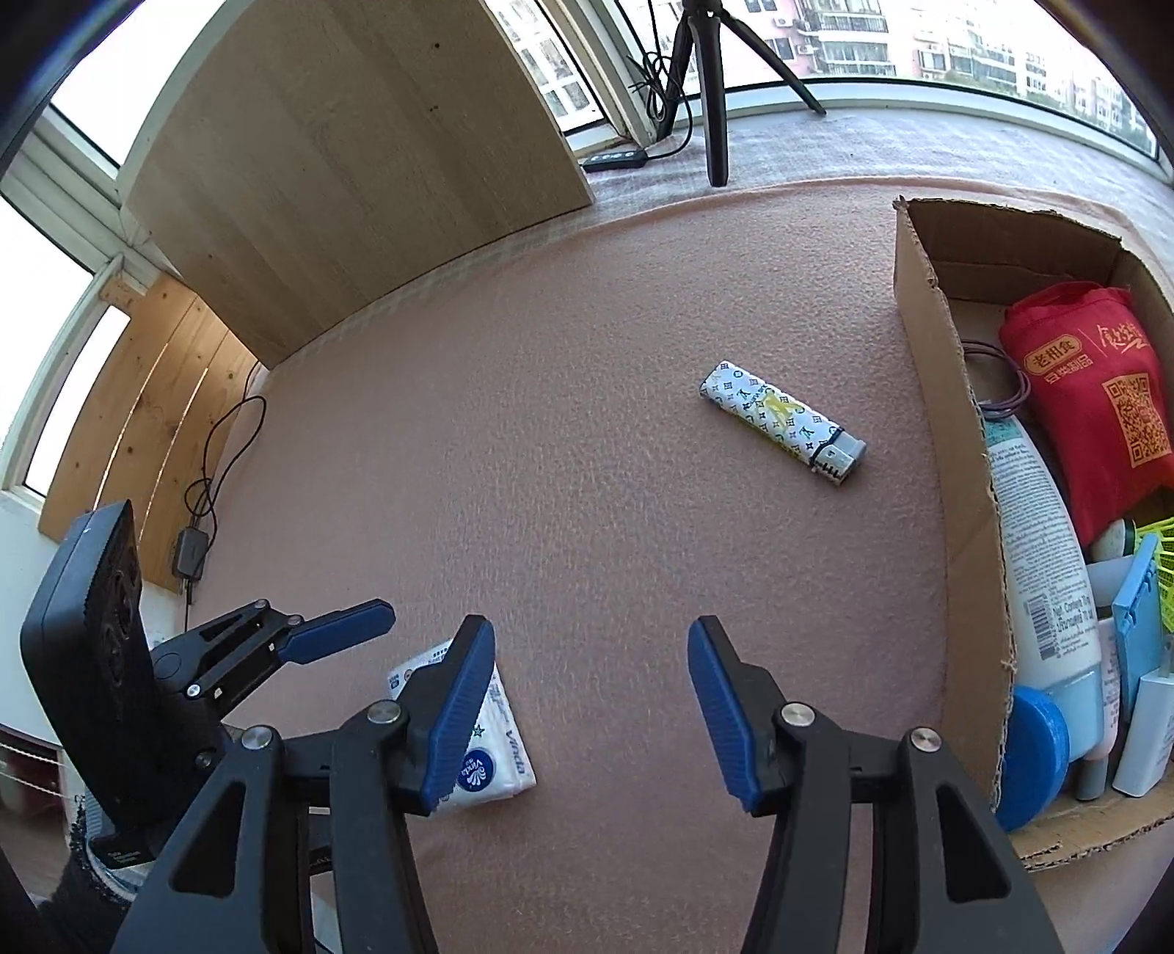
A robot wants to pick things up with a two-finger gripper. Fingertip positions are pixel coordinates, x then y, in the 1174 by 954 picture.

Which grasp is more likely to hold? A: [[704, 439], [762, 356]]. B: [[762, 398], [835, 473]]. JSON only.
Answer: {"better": "A", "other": "too_narrow"}

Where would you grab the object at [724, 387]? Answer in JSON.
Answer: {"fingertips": [[753, 457], [806, 392]]}

